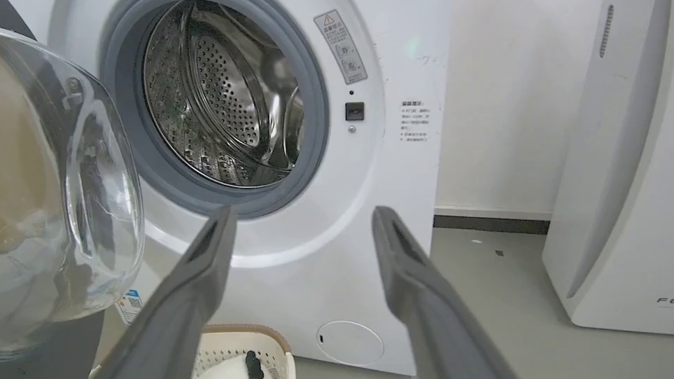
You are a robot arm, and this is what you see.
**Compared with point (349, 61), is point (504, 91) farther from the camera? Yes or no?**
Yes

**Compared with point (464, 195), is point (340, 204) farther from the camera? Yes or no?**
No

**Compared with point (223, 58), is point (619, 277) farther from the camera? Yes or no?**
No

